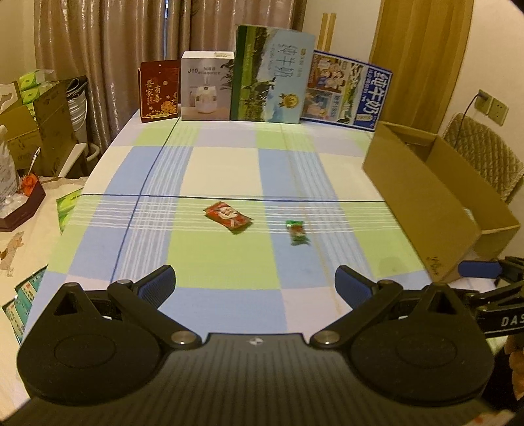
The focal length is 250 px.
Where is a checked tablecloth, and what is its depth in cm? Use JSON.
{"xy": [222, 173], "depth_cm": 46.7}
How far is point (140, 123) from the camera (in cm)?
59.3
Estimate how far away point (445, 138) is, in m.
0.789
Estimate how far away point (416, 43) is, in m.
0.602
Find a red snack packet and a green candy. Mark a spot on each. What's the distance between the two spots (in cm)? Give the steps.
Red snack packet: pixel (228, 222), depth ≈ 36.2 cm
Green candy: pixel (297, 232), depth ≈ 36.7 cm
Difference in the image plane ≈ 10.5 cm
Depth difference = 36.7 − 36.2 = 0.5 cm
Straight-line distance = √(difference in the image plane² + depth difference²) = √(10.5² + 0.5²) = 10.5 cm
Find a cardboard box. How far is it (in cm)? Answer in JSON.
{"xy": [422, 209], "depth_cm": 34.8}
